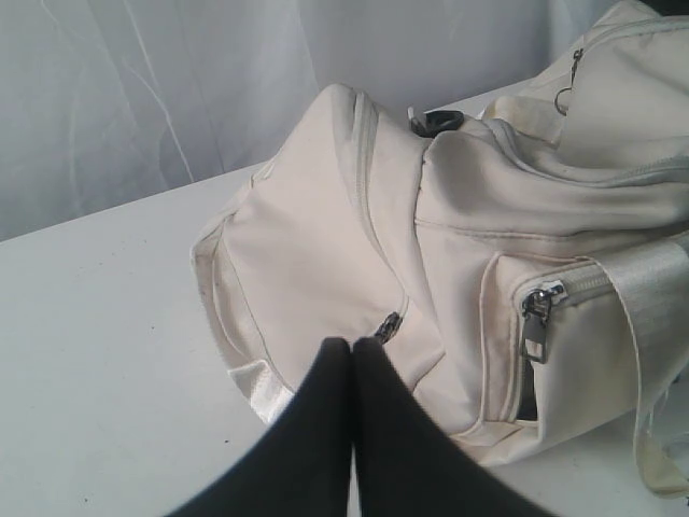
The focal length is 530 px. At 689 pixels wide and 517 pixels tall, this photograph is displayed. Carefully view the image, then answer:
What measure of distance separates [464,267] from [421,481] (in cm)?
16.8

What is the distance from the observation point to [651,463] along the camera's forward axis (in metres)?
0.28

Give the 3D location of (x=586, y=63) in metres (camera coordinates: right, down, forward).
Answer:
(0.203, -0.143, 0.447)

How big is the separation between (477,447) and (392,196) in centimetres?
13.6

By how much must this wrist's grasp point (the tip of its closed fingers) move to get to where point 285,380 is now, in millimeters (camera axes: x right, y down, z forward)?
(-39, 63, 226)

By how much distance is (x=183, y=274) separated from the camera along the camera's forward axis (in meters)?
0.52

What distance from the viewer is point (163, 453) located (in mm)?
338

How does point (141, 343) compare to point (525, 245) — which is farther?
point (141, 343)

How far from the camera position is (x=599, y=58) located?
43.6 centimetres

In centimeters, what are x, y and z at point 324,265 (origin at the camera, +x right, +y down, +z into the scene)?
(-1.2, 2.0, 35.4)

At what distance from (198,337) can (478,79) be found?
0.66 m

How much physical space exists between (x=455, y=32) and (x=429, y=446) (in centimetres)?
84.6

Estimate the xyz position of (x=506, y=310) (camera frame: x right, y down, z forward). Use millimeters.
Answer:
(68, 32, 222)

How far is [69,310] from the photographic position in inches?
19.14

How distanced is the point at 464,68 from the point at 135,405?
0.71 m

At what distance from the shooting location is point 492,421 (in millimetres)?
250

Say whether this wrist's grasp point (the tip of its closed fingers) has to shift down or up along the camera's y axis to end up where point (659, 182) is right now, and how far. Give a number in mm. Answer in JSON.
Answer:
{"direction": "up", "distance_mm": 53}

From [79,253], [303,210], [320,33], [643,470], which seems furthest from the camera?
[320,33]

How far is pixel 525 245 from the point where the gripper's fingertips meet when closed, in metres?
0.13

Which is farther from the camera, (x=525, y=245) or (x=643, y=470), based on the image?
(x=643, y=470)

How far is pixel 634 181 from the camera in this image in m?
0.22

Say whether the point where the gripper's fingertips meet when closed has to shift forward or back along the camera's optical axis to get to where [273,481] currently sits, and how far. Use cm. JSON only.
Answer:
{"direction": "back", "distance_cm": 5.4}

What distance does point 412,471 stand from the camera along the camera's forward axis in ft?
0.22

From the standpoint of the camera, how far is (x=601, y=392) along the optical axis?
236 mm

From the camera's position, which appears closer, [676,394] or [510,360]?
[510,360]

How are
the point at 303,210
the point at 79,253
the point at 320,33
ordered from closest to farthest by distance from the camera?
1. the point at 303,210
2. the point at 79,253
3. the point at 320,33

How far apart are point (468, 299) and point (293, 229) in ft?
0.60
